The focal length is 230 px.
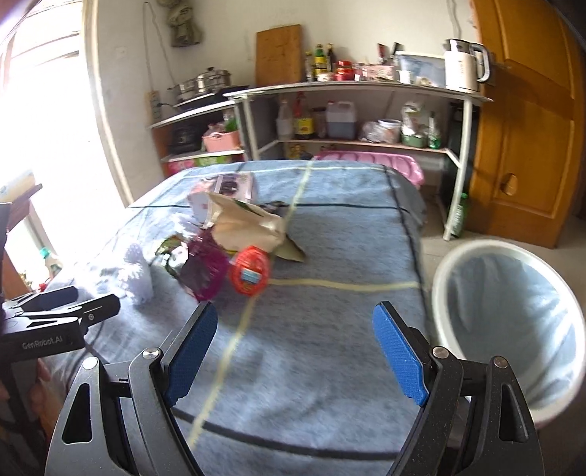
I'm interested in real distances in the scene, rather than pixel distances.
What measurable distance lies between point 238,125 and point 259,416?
3.803 feet

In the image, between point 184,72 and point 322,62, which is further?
point 184,72

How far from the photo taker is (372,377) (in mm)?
139

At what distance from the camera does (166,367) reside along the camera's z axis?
0.062 m

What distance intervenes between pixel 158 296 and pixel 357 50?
4.797 feet

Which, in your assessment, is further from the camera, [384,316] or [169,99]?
[169,99]

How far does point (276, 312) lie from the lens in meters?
0.201

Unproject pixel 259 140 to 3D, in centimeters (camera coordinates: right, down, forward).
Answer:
(-17.7, -51.2, 114.7)

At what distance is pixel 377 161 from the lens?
42.10 inches

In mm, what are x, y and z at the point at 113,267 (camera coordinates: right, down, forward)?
(-280, 43, 283)

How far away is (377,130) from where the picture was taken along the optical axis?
1.089m

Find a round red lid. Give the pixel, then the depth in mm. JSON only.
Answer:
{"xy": [249, 269], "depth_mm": 216}

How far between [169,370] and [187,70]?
6.340 ft

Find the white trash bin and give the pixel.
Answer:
(511, 330)

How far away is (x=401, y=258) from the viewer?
0.769 feet

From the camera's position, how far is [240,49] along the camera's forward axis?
3.840 ft

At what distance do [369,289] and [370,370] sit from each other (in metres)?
0.084

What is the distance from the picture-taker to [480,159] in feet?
2.712
